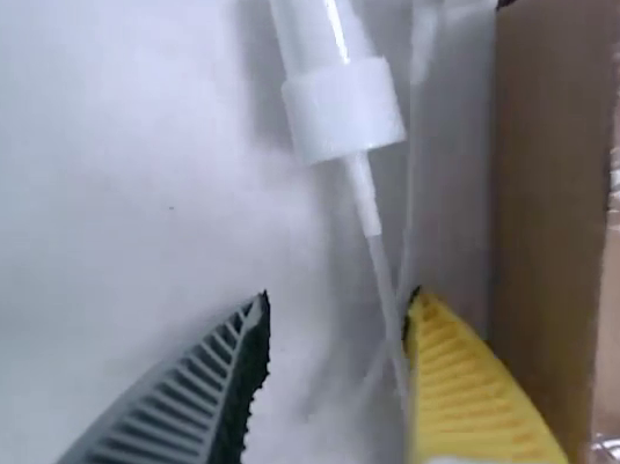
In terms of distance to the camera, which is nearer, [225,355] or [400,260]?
[225,355]

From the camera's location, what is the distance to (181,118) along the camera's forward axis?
0.120m

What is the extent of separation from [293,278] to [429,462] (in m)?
0.058

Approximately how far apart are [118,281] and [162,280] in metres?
0.011

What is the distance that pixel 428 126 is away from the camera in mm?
128

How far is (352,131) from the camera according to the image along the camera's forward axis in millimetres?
109

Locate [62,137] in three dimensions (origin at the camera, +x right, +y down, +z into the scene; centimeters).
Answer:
(-5.7, -2.2, 11.9)

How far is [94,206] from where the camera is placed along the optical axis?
0.123m

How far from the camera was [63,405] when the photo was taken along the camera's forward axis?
13.4 cm

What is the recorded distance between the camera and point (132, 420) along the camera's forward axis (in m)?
0.091

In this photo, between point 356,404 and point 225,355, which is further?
point 356,404

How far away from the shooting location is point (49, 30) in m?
0.114

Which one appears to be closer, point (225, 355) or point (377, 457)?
point (225, 355)

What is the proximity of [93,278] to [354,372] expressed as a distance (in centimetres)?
7.0

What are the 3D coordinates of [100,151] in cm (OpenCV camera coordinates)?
(-4.8, -1.9, 12.0)

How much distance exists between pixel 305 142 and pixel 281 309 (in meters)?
0.044

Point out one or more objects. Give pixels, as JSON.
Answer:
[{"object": "box wall", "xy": [546, 182]}]

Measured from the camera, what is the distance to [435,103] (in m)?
0.127
